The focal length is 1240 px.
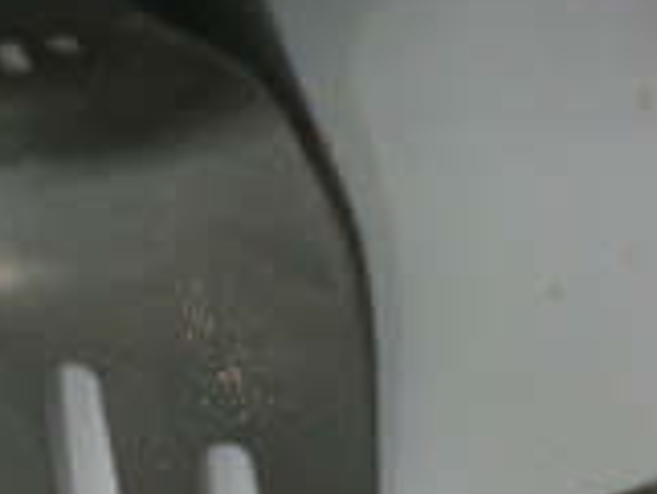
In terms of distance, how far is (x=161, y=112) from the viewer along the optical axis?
76 millimetres

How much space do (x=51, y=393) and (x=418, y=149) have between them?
0.03 metres

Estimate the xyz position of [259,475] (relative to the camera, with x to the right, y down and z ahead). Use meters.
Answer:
(-0.005, 0.017, 0.093)

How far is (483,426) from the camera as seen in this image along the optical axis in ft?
0.31

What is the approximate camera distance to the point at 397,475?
0.312 feet

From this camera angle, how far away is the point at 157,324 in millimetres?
85

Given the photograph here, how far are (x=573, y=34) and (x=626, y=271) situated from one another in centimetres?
1.8

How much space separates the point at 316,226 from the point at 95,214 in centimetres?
1.5

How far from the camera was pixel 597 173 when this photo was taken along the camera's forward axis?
0.281ft

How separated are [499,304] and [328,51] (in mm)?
22

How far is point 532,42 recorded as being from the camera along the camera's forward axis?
0.08 meters

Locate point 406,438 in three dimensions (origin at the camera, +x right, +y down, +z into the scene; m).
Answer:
(0.006, 0.014, 0.094)

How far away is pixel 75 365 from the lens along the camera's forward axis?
8.5cm

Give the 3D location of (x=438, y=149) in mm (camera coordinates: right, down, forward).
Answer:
(7, -7, 84)

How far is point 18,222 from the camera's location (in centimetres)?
7.8

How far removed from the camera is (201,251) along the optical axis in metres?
0.08

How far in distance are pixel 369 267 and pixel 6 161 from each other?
0.03 m
